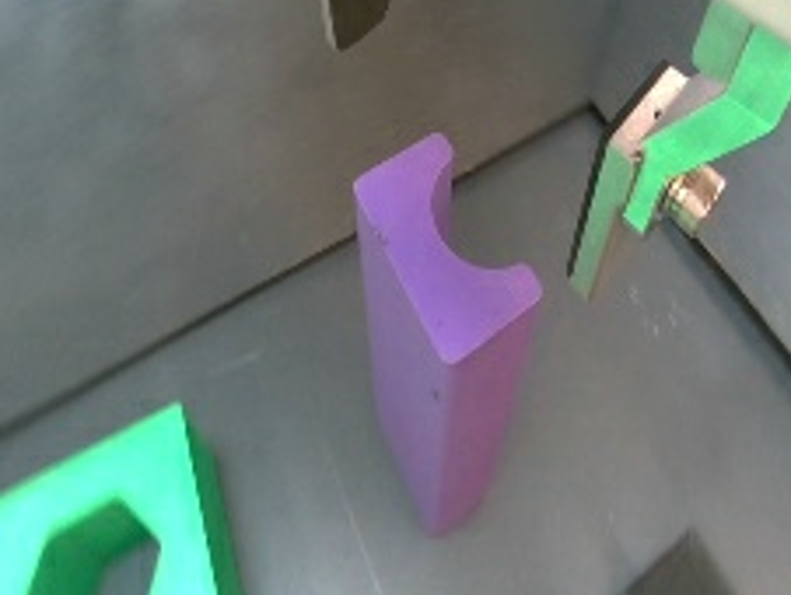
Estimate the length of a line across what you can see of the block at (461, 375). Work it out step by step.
Real size ≈ 15.2 cm
Edge pixels: (436, 134), (475, 510)
Size in the image = √((475 - 436)² + (510 - 134)²) = 378 px
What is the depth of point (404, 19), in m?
0.340
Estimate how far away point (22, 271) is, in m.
0.277
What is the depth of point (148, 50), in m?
0.288
